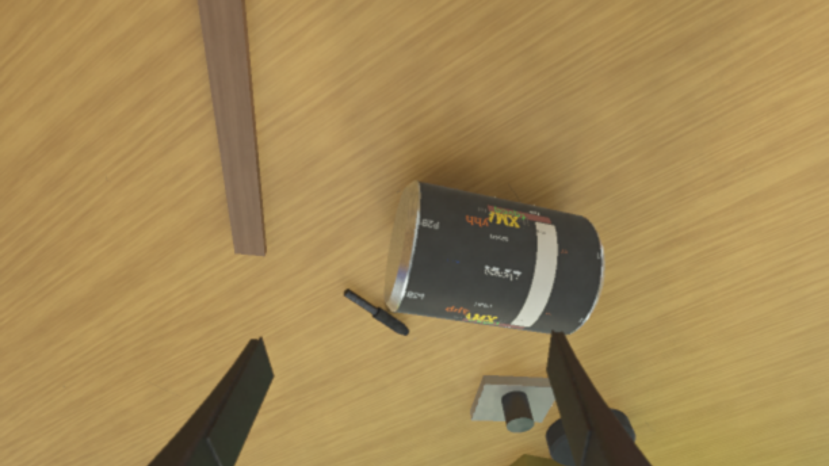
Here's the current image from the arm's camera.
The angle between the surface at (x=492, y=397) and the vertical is 90 deg.
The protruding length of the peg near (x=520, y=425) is 26 millimeters.
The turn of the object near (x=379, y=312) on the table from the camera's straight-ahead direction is 42 deg.
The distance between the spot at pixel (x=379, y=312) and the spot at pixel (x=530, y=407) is 189 millimeters.
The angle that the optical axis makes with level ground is 54 deg.
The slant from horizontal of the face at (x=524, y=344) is 0 deg.
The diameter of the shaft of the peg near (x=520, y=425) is 25 millimeters.
